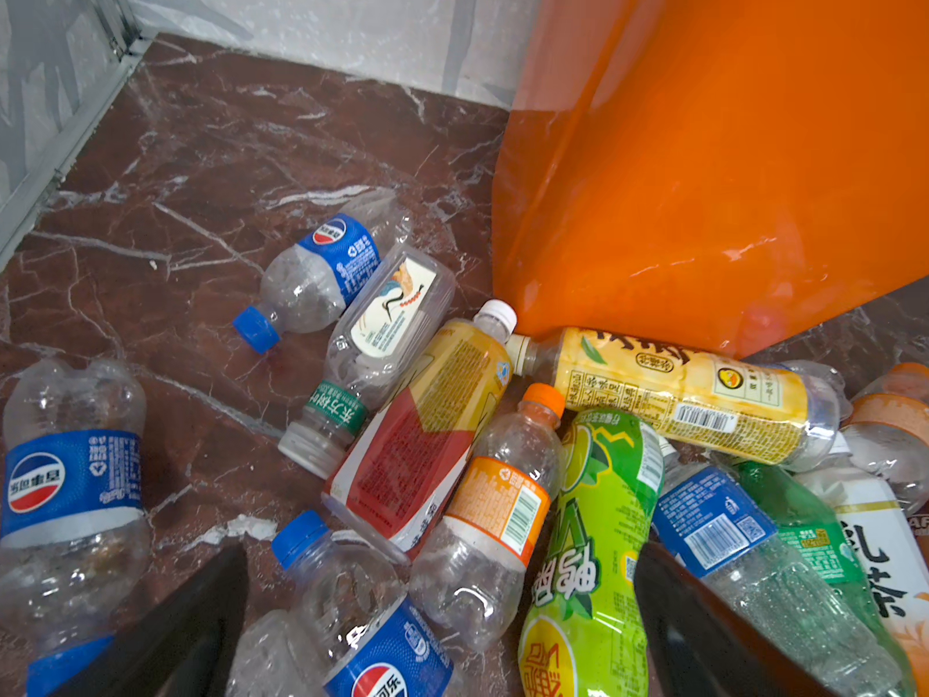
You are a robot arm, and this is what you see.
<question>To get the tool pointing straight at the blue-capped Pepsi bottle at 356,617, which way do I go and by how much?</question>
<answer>4.1 cm to the left / 11.8 cm down</answer>
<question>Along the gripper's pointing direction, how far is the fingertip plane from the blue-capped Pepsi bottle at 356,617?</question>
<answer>6.1 cm</answer>
